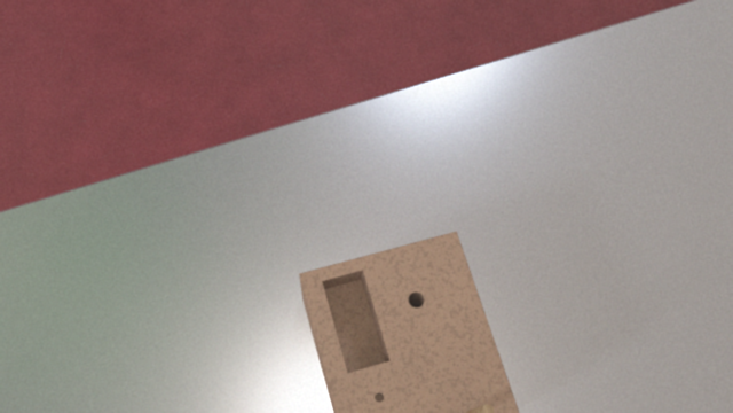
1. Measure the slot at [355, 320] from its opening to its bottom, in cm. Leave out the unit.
1.9
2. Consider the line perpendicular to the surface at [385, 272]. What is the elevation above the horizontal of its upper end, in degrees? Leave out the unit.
90
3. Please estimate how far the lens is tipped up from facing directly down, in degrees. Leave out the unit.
20
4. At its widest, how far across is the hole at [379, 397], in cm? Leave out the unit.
0.4
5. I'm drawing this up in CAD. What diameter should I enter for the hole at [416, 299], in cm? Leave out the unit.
0.8
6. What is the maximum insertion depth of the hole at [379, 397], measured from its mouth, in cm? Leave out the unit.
0.6
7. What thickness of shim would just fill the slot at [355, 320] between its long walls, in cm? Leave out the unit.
2.0
